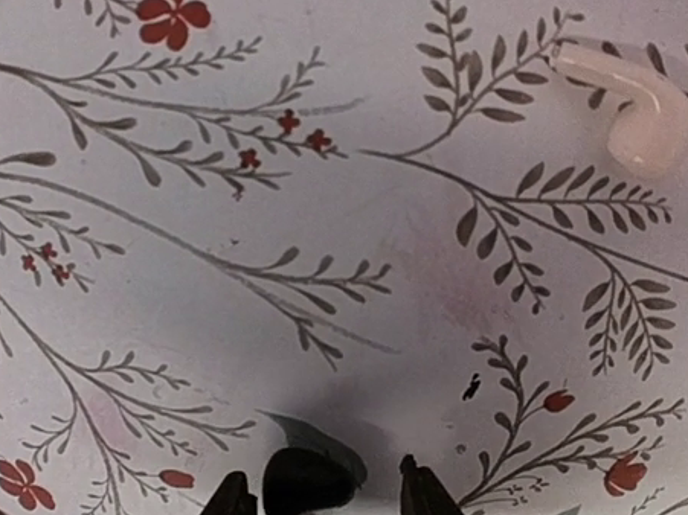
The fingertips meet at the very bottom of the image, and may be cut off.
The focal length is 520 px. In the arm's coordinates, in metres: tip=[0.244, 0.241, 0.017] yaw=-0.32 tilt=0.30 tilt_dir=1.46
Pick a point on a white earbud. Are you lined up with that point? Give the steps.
White earbud: at (652, 130)
Going straight down, the gripper lands at: (329, 469)
Gap right in the image ~ 0.059 m
Gap up in the image ~ 0.069 m
Image right, in the arm's axes = (cos(yaw), sin(yaw)) = (cos(-0.32), sin(-0.32)) = (0.949, -0.315)
Image up, in the arm's axes = (-sin(yaw), cos(yaw)) = (0.315, 0.949)
Move = gap right * image right + gap up * image up = 0.059 * (0.949, -0.315) + 0.069 * (0.315, 0.949) = (0.078, 0.047) m
Target = tip + move = (0.244, 0.241) + (0.078, 0.047) = (0.322, 0.288) m
Distance to move = sqrt(0.078**2 + 0.047**2) = 0.091 m
Lined up (within 0.02 m)? 0.091 >= 0.02, so no
